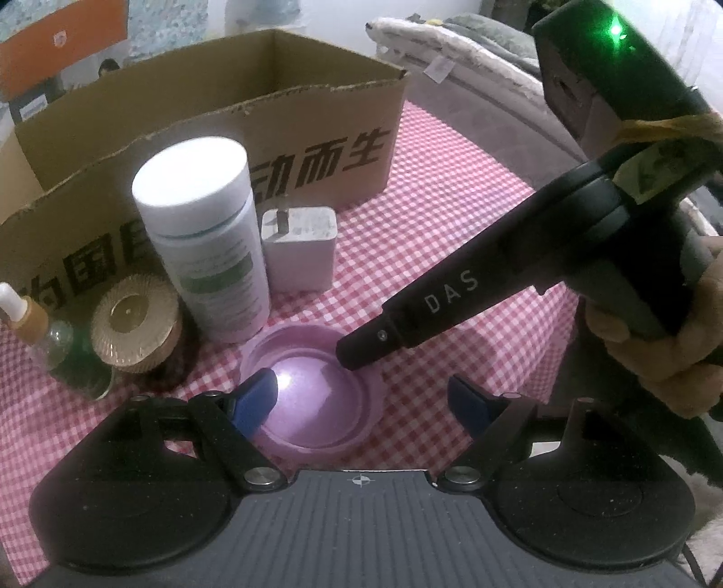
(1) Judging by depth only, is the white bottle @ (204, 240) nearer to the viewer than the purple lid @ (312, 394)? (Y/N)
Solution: Y
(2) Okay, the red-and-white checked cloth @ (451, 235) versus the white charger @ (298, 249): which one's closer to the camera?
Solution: the white charger
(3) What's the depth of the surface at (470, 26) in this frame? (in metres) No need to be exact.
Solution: approximately 0.64m
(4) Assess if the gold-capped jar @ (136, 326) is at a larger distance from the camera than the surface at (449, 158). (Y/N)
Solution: N
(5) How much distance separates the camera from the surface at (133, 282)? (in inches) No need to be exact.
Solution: approximately 6in
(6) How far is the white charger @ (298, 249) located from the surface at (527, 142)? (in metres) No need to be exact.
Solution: approximately 0.54m
